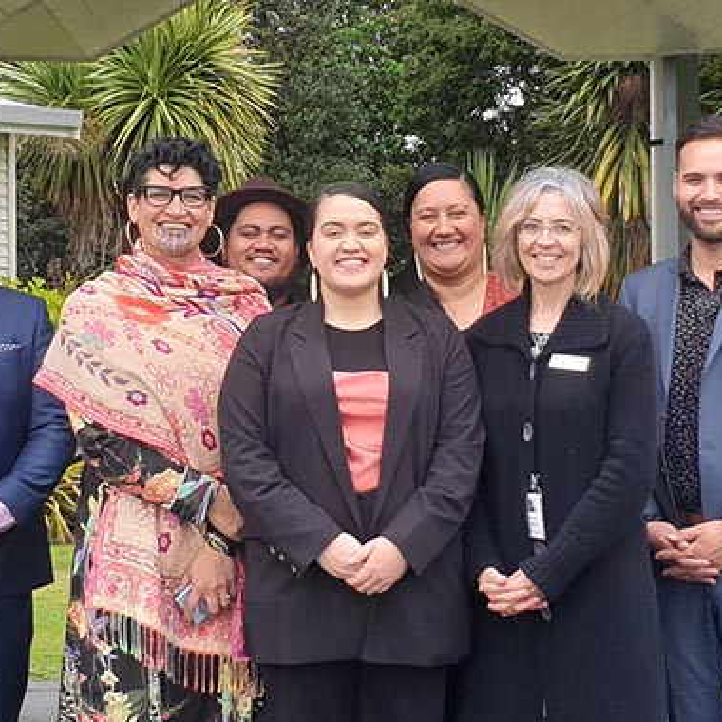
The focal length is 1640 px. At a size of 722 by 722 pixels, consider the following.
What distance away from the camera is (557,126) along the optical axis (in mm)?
20702

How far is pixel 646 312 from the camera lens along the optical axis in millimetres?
4343

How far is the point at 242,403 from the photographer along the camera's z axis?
3830 millimetres

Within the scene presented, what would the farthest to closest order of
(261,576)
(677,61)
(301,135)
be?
1. (301,135)
2. (677,61)
3. (261,576)

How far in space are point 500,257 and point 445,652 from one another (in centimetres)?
101

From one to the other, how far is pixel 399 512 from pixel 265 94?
1714 cm

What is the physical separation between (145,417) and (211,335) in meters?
0.28

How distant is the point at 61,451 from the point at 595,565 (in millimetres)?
1455

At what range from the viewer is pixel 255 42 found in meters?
26.3

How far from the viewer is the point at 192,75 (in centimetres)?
1918

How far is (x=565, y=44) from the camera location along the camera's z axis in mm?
6338

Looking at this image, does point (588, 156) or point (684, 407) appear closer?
point (684, 407)

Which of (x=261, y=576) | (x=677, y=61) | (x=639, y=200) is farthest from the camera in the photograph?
(x=639, y=200)

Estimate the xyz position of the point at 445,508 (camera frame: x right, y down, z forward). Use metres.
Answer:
(0.19, 0.34, 3.76)

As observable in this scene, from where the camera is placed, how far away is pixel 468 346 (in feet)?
13.3

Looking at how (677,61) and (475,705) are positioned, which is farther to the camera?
(677,61)

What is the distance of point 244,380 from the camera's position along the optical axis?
3849 mm

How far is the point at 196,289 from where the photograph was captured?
4140 mm

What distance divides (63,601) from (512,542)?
630cm

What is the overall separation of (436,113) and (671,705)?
2136cm

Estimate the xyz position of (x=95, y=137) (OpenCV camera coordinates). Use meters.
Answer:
(-3.12, -2.62, 19.31)

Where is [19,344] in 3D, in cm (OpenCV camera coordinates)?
(-92, -4, 443)

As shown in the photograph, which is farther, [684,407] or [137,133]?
[137,133]
